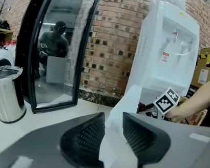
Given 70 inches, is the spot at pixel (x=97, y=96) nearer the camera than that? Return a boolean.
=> true
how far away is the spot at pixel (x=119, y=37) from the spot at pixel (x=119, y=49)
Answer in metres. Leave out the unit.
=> 0.114
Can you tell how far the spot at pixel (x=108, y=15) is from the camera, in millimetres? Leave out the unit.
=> 575
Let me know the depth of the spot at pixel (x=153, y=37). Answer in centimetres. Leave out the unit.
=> 25.5
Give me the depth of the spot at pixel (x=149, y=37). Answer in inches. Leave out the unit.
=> 11.5
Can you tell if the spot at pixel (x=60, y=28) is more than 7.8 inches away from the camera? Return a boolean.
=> true
